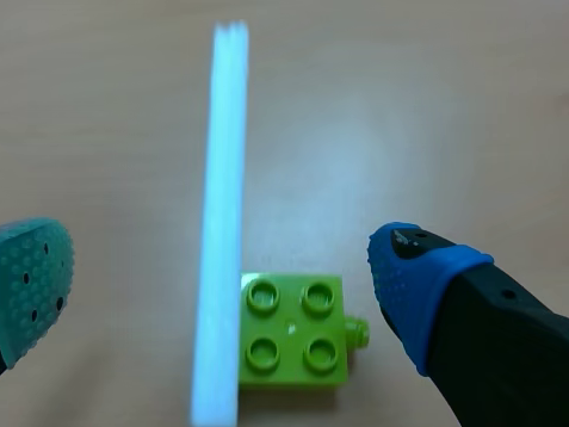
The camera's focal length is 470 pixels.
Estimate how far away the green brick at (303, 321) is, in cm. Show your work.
Actual span ~ 3.4 cm
Edges: (303, 273), (303, 387)
Span in the image = 387 - 273 = 114 px
Depth = focal length * actual span / span in the image = 470 * 3.4 / 114 = 14.0 cm
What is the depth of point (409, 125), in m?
0.20
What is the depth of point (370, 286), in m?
0.16
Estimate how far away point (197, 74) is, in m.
0.20
